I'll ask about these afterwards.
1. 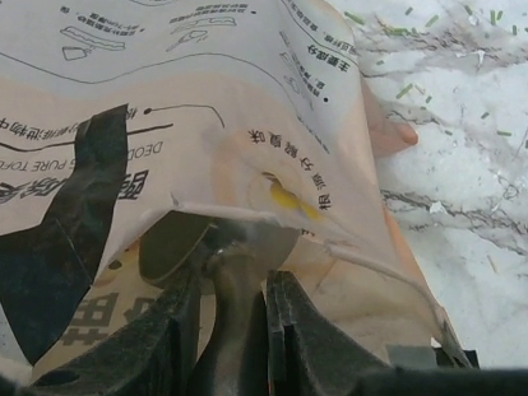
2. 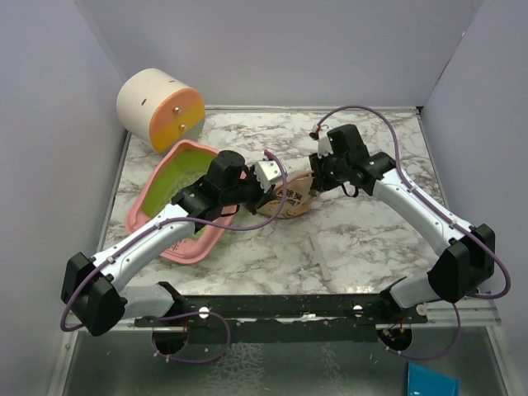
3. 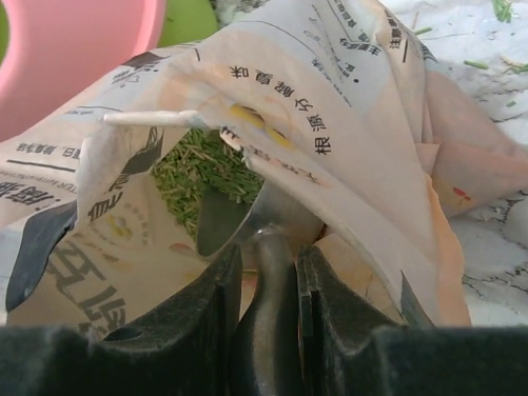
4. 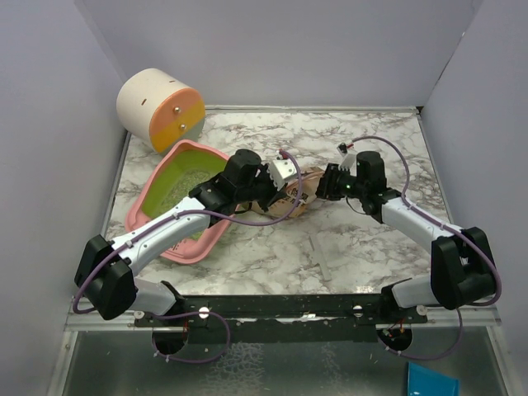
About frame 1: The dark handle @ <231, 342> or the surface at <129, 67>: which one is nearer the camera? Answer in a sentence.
When the dark handle @ <231, 342> and the surface at <129, 67> are compared by distance to the camera, the closer is the dark handle @ <231, 342>.
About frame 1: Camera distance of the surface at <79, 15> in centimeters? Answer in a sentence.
Seen from the camera, the surface at <79, 15> lies at a depth of 18.7 centimeters.
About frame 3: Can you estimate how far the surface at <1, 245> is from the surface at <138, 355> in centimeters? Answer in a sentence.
Going straight from the surface at <138, 355> to the surface at <1, 245> covers 8.6 centimeters.
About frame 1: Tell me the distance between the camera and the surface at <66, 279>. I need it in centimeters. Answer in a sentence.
The distance between the lens and the surface at <66, 279> is 10.7 centimeters.
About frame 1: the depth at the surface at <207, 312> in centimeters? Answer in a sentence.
The range from the camera to the surface at <207, 312> is 13.4 centimeters.
